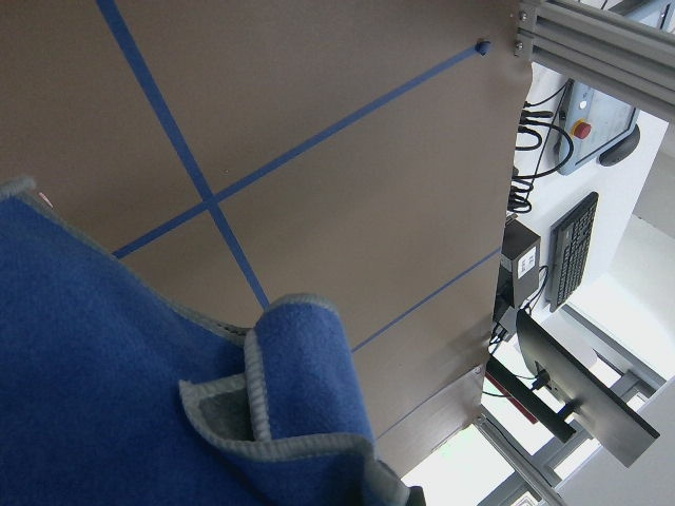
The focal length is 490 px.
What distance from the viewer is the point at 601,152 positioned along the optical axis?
1.008 m

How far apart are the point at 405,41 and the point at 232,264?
0.272 metres

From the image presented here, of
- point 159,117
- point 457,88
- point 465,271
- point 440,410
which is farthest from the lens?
point 440,410

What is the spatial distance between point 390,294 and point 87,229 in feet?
1.455

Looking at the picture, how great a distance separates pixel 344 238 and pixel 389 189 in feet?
0.258

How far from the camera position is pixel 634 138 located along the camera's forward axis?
106.2cm

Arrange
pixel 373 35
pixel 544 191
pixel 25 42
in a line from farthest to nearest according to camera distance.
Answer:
pixel 544 191
pixel 373 35
pixel 25 42

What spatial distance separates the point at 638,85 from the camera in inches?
17.58

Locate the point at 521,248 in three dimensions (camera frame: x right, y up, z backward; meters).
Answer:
(0.375, 0.016, -1.004)

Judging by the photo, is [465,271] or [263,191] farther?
[465,271]

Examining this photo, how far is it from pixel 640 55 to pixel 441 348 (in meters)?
0.652

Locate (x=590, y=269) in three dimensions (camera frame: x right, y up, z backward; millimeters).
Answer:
(808, -43, -1574)

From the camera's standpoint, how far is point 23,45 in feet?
0.956

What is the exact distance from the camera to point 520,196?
871mm

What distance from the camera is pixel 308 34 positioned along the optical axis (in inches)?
15.52

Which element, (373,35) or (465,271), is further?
(465,271)

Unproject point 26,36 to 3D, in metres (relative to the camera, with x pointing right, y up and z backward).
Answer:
(-0.185, 0.131, -0.290)

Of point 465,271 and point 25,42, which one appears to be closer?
point 25,42

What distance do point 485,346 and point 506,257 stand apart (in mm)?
230

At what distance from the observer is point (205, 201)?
0.435m

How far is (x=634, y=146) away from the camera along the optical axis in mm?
1074

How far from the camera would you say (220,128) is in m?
0.401

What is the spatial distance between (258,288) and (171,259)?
0.119 metres
